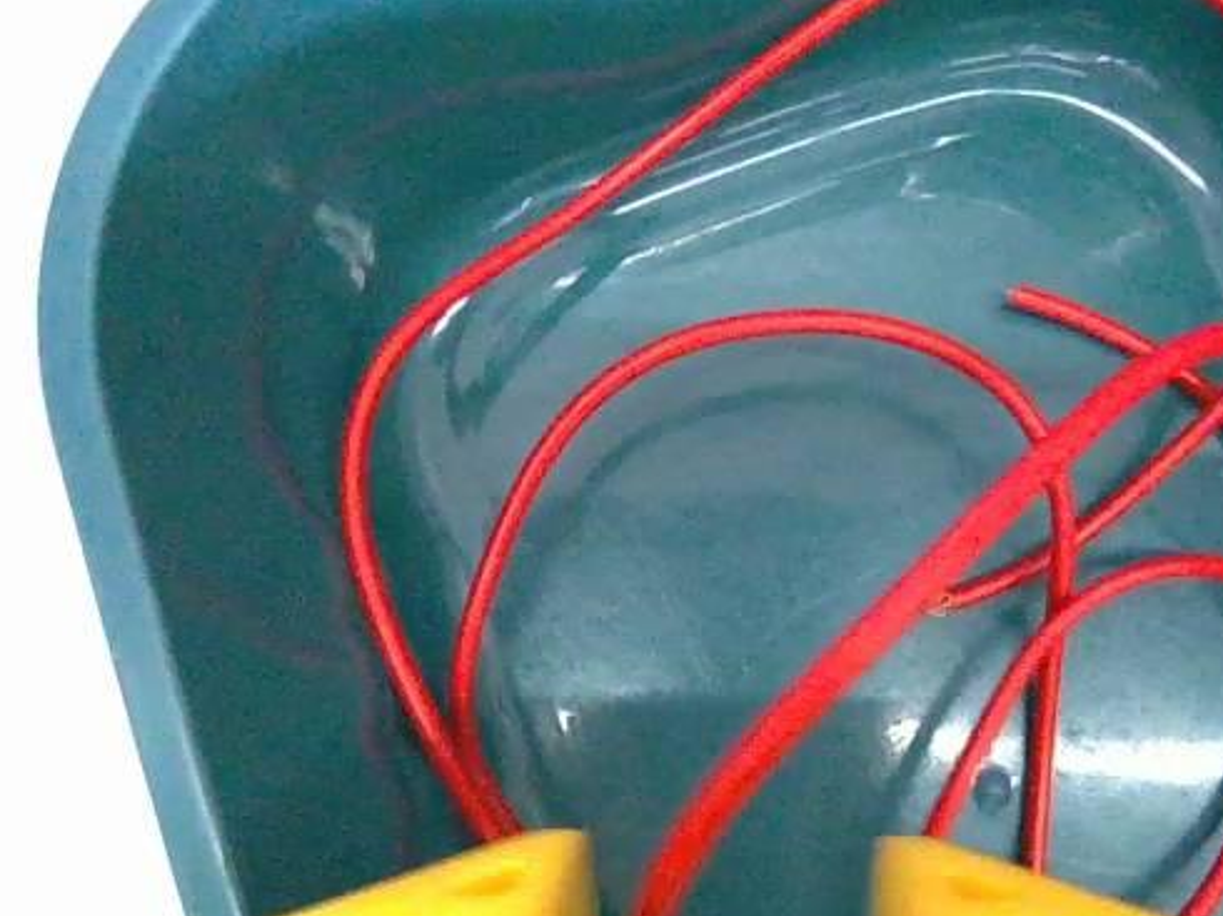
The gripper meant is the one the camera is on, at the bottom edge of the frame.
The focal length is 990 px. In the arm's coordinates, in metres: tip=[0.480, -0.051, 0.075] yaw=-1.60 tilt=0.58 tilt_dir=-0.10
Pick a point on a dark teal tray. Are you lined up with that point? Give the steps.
Dark teal tray: pixel (345, 103)
Going straight down, the gripper lands at: (714, 799)
Gap right in the picture ≈ -0.046 m
Gap up in the picture ≈ 0.086 m
Picture right, in the arm's axes = (cos(yaw), sin(yaw)) = (cos(-1.60), sin(-1.60)) = (-0.029, -1.000)
Picture up, in the arm's axes = (-sin(yaw), cos(yaw)) = (1.000, -0.029)
Move = gap right × picture right + gap up × picture up = -0.046 × (-0.029, -1.000) + 0.086 × (1.000, -0.029) = (0.087, 0.044) m
New position = tip + move = (0.480, -0.051) + (0.087, 0.044) = (0.567, -0.007) m
Length of the move = √(0.087² + 0.044²) = 0.097 m
Lined up (within 0.02 m)? 0.097 ≥ 0.02, so no
